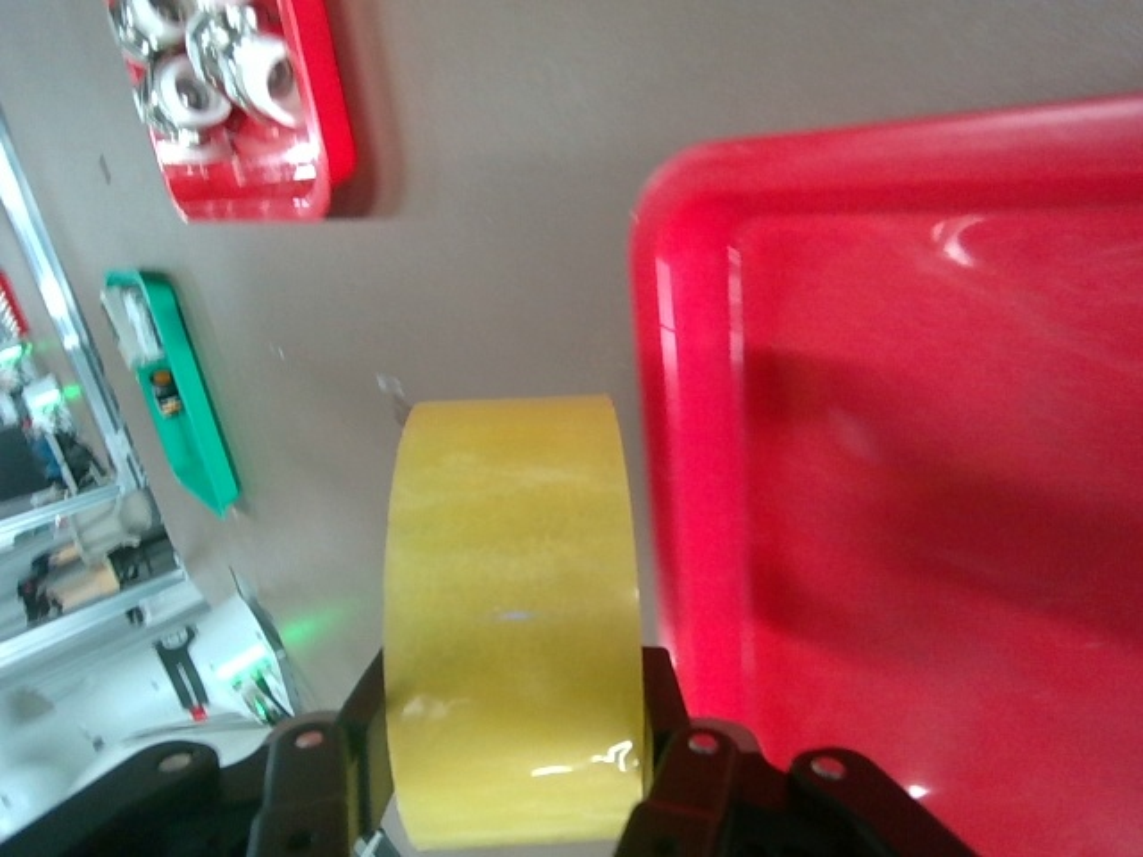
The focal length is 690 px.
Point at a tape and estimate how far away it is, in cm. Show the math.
Location: (513, 670)
Edges: (385, 628), (638, 615)
Span in the image = √((638 - 385)² + (628 - 615)²) = 253 px
Real span ≈ 4.9 cm
Distance = focal length · real span / span in the image = 690 · 4.9 / 253 = 13.4 cm
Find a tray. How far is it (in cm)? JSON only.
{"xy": [890, 313], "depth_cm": 20.5}
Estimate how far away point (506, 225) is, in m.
0.325
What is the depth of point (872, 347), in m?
0.213
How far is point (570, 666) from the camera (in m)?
0.131
